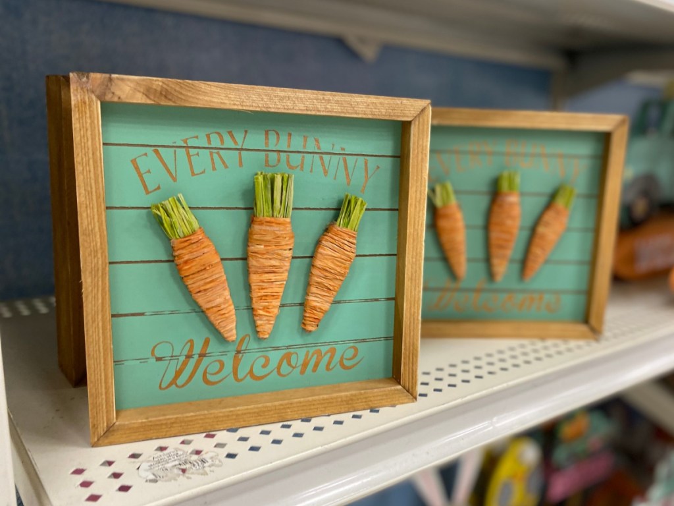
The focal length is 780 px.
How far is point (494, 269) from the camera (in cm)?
60.4
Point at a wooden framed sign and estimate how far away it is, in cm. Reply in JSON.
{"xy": [222, 195], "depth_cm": 45.1}
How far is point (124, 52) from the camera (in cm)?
61.3
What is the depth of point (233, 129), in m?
0.447
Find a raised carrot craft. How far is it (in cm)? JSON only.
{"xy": [270, 248], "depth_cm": 45.7}
